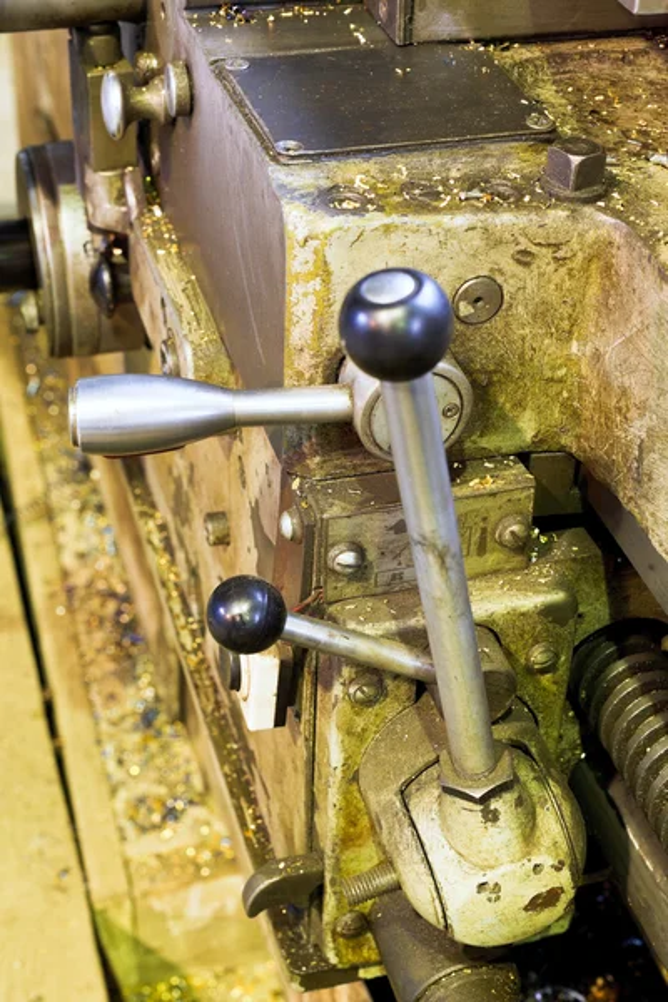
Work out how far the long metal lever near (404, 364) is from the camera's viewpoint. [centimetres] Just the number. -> 71.3
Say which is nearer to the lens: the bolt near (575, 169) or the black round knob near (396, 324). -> black round knob
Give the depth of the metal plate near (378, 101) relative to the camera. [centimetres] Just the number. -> 91.8
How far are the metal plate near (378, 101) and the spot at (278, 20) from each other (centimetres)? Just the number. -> 9.8
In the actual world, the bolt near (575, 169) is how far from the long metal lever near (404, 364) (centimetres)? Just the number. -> 17.9
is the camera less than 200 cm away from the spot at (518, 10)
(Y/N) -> Y
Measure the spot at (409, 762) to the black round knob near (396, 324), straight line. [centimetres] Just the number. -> 25.5
